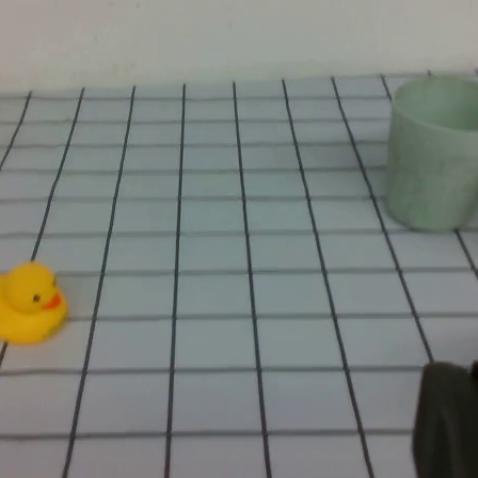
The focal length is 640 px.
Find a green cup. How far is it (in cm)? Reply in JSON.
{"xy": [447, 153], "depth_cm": 37.4}
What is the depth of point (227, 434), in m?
0.30
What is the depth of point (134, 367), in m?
0.34
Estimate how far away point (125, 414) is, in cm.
31.4
